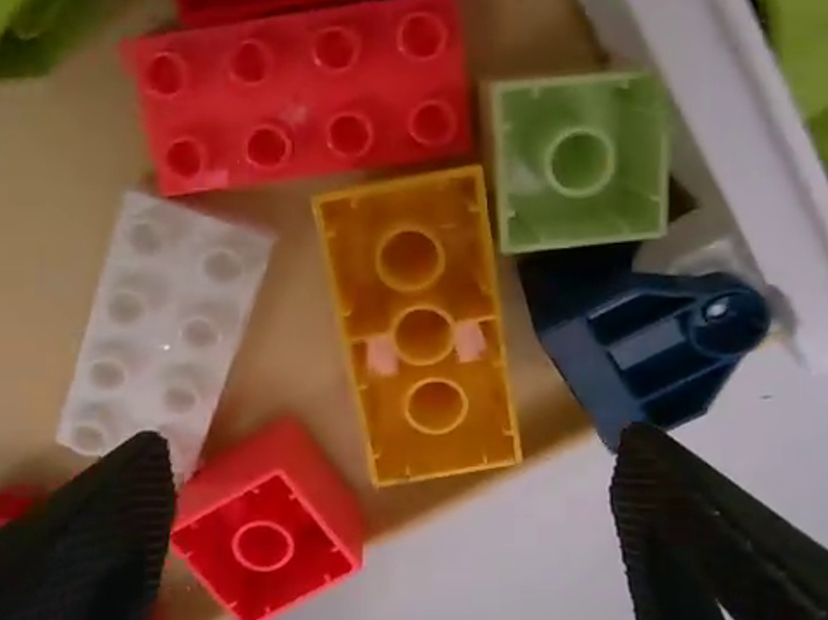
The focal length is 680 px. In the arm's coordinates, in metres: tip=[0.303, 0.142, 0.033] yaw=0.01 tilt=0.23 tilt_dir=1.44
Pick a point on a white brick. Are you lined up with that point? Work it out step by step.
White brick: pixel (162, 328)
Going straight down, the gripper lands at: (387, 348)
Offset right in the picture ~ -0.048 m
Offset up in the picture ~ 0.000 m
Picture right, in the arm's axes = (cos(yaw), sin(yaw)) = (cos(0.01), sin(0.01)) = (1.000, 0.010)
Picture up, in the arm's axes = (-sin(yaw), cos(yaw)) = (-0.010, 1.000)
Move = offset right * picture right + offset up * picture up = -0.048 * (1.000, 0.010) + 0.000 * (-0.010, 1.000) = (-0.048, 0.000) m
New position = tip + move = (0.303, 0.142) + (-0.048, 0.000) = (0.255, 0.142) m
Distance to move = sqrt((-0.048)**2 + 0.000**2) = 0.048 m
Lined up (within 0.02 m)? 0.048 >= 0.02, so no
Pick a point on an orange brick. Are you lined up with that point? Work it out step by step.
Orange brick: pixel (424, 334)
Going straight down, the gripper lands at: (387, 348)
Offset right in the picture ~ 0.007 m
Offset up in the picture ~ 0.002 m
Picture right, in the arm's axes = (cos(yaw), sin(yaw)) = (cos(0.01), sin(0.01)) = (1.000, 0.010)
Picture up, in the arm's axes = (-sin(yaw), cos(yaw)) = (-0.010, 1.000)
Move = offset right * picture right + offset up * picture up = 0.007 * (1.000, 0.010) + 0.002 * (-0.010, 1.000) = (0.007, 0.002) m
New position = tip + move = (0.303, 0.142) + (0.007, 0.002) = (0.310, 0.144) m
Distance to move = sqrt(0.007**2 + 0.002**2) = 0.007 m
Lined up (within 0.02 m)? 0.007 < 0.02, so yes
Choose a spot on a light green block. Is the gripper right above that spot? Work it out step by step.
Light green block: pixel (579, 164)
Going straight down, the gripper lands at: (387, 348)
Offset right in the picture ~ 0.036 m
Offset up in the picture ~ 0.037 m
Picture right, in the arm's axes = (cos(yaw), sin(yaw)) = (cos(0.01), sin(0.01)) = (1.000, 0.010)
Picture up, in the arm's axes = (-sin(yaw), cos(yaw)) = (-0.010, 1.000)
Move = offset right * picture right + offset up * picture up = 0.036 * (1.000, 0.010) + 0.037 * (-0.010, 1.000) = (0.036, 0.037) m
New position = tip + move = (0.303, 0.142) + (0.036, 0.037) = (0.339, 0.179) m
Distance to move = sqrt(0.036**2 + 0.037**2) = 0.052 m
Lined up (within 0.02 m)? 0.052 >= 0.02, so no
